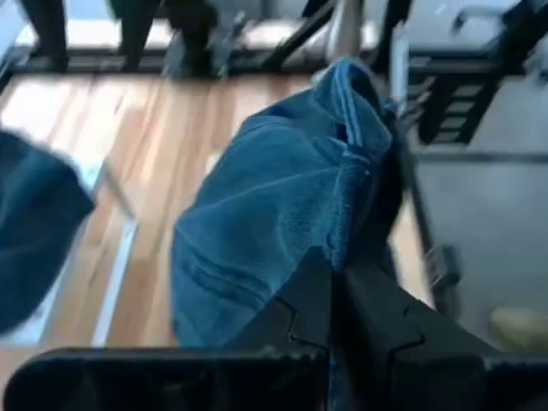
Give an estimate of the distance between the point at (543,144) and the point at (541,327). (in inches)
Roughly 39.3 inches
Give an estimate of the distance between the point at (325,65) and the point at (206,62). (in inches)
Roughly 9.0 inches
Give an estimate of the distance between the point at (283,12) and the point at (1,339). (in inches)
Roughly 81.6 inches
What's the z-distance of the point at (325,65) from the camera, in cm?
Roughly 76.4 centimetres
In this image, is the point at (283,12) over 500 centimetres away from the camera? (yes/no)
No
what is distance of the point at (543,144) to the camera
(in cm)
Roughly 182.8 centimetres
